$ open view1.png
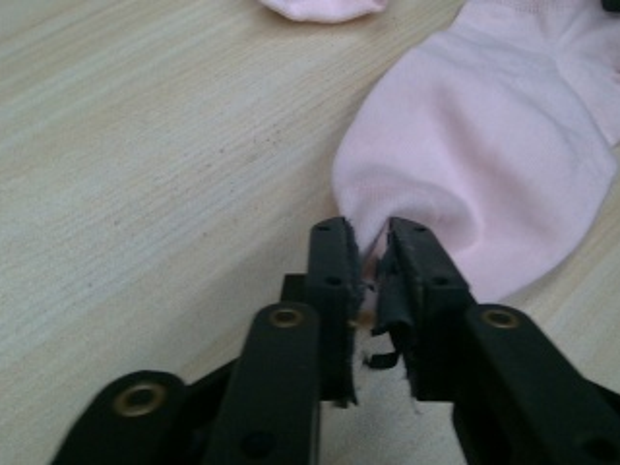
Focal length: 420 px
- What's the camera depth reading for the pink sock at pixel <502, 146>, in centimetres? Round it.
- 12 cm.
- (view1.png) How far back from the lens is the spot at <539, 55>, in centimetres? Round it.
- 16 cm.
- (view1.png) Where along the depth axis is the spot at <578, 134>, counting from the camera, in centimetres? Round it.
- 14 cm.
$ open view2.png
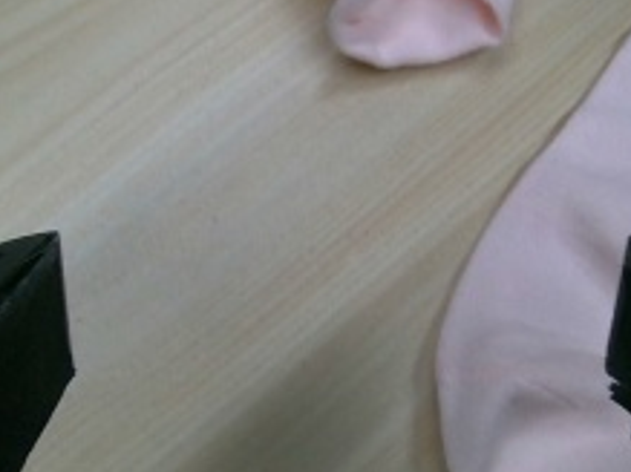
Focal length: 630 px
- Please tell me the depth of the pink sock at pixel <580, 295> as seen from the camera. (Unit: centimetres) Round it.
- 16 cm.
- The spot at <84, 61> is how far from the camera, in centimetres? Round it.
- 17 cm.
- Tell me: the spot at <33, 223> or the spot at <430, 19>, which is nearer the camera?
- The spot at <33, 223>.
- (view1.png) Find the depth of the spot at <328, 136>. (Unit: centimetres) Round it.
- 14 cm.
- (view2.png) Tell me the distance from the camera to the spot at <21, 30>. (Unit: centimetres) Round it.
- 18 cm.
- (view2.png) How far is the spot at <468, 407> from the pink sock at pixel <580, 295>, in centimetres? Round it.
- 4 cm.
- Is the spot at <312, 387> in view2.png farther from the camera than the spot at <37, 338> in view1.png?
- Yep.
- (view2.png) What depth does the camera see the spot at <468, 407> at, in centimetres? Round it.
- 15 cm.
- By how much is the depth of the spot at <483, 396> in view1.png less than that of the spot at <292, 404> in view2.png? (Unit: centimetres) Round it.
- 8 cm.
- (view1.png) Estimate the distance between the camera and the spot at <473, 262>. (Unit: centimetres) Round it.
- 12 cm.
